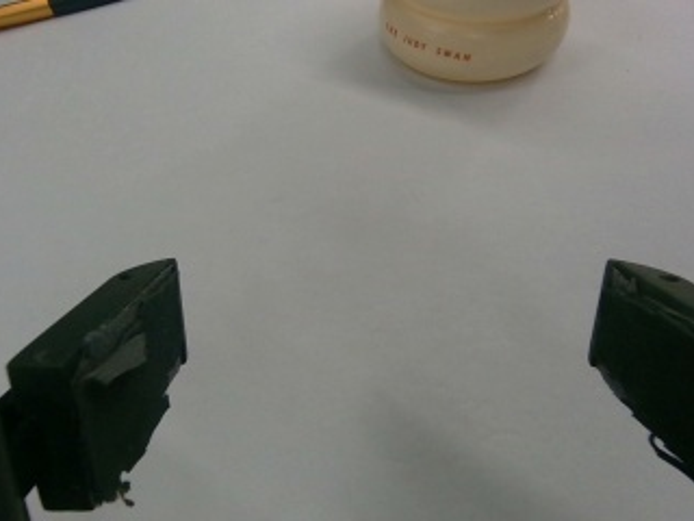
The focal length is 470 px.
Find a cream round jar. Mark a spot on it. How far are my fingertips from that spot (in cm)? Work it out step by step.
Where the fingertips would meet: at (378, 296), depth ≈ 11.2 cm
Cream round jar: at (469, 40), depth ≈ 22.9 cm
Forward = object depth - fingertip depth = 22.9 - 11.2 = 11.7 cm
Right of the fingertips ≈ 5.4 cm
Down from the fingertips ≈ -11.6 cm
Total distance = √(forward² + right² + down²) = √(11.7² + 5.4² + (-11.6)²) = 17.3 cm
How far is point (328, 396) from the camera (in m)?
0.151
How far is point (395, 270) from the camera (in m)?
0.180
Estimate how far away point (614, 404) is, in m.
0.144
